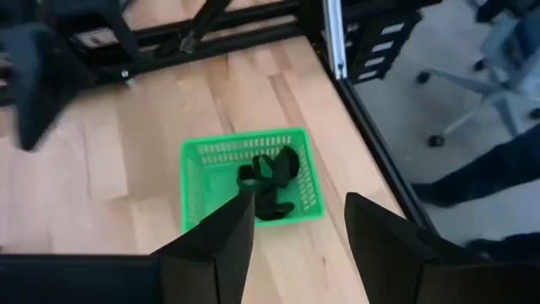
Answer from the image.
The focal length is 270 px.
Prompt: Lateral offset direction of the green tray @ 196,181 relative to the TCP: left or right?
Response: Left

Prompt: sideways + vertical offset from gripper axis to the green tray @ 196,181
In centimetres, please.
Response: Left 11.6 centimeters, down 10.7 centimeters

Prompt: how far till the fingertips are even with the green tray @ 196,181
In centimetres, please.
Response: About 24.6 centimeters

